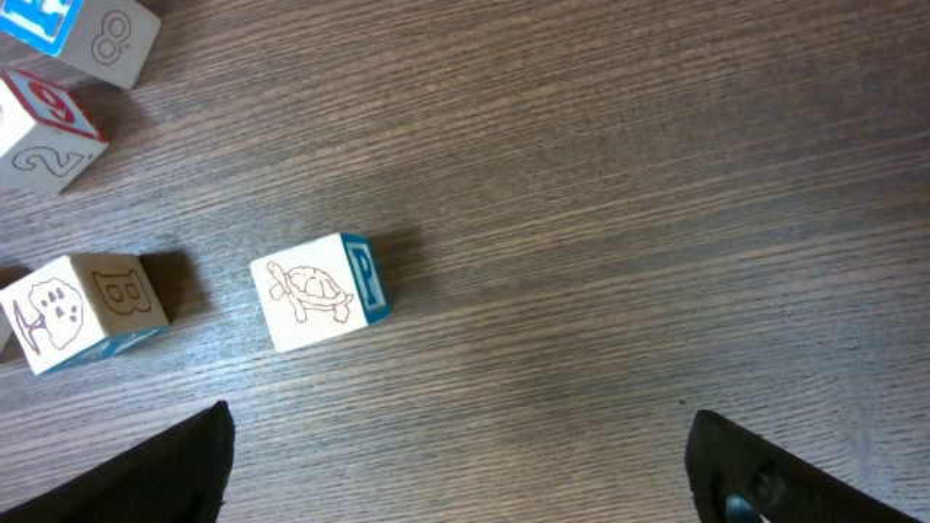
Carrying the cream cube at (82, 307) to the turtle cube at (317, 278) means a horizontal move to the right in the frame.
Considering only the image's vertical axis, the way the red-numbered cube at (53, 143) lies from the cream cube at (82, 307) is up.
Along the image's vertical axis, the red-numbered cube at (53, 143) is displaced from the turtle cube at (317, 278) in this direction: up.
Carrying the red-numbered cube at (53, 143) to the turtle cube at (317, 278) means a horizontal move to the right in the frame.
